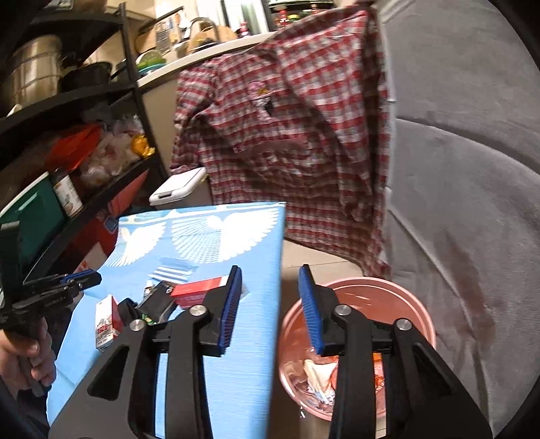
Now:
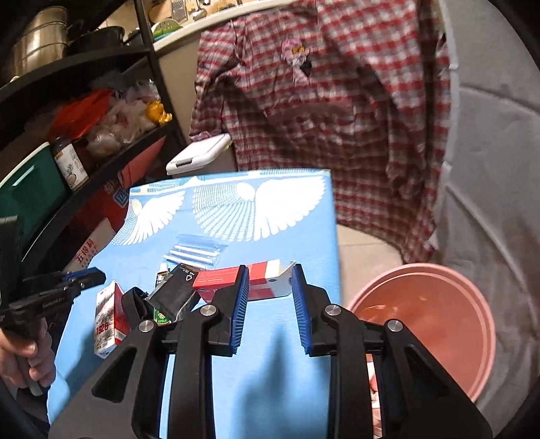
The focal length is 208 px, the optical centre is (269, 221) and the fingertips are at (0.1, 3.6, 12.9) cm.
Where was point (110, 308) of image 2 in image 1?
[108, 314]
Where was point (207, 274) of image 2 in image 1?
[182, 287]
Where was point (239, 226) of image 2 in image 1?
[208, 251]
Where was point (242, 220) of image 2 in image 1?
[210, 246]
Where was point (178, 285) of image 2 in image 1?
[160, 296]
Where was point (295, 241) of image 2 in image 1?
[248, 263]
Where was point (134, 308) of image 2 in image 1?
[128, 314]
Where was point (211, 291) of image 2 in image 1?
[184, 299]
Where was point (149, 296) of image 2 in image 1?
[139, 305]
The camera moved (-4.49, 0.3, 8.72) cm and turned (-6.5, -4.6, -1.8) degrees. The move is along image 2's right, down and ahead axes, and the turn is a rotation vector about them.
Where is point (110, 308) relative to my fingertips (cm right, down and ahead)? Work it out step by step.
Match in image 1: (108, 314)
Lens distortion: too large to triangulate
Estimated depth: about 20.1 cm
Right of the camera: about -21.7 cm
Down from the camera: about 11.8 cm
From the fingertips = (right, down, depth) - fingertips = (-21.7, 11.8, 20.1) - (0.1, 3.6, 12.9) = (-21.8, 8.2, 7.2) cm
Between the fingers? no
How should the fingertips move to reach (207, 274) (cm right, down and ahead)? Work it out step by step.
Match in image 1: (182, 287)
Lens distortion: too large to triangulate
Estimated depth: about 23.3 cm
Right of the camera: about -7.4 cm
Down from the camera: about 6.2 cm
From the fingertips = (right, down, depth) - fingertips = (-7.4, 6.2, 23.3) - (0.1, 3.6, 12.9) = (-7.5, 2.6, 10.4) cm
Between the fingers? no
